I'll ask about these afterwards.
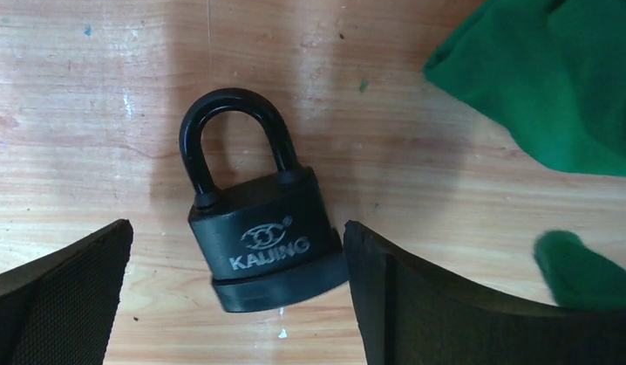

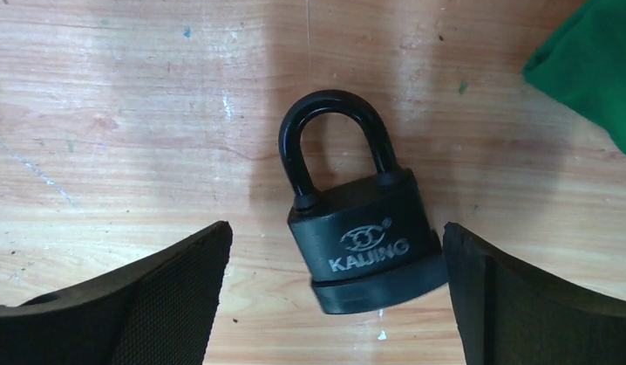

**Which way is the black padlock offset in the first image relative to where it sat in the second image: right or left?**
Left

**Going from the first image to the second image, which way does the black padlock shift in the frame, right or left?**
Right

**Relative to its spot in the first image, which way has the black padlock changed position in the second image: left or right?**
Right

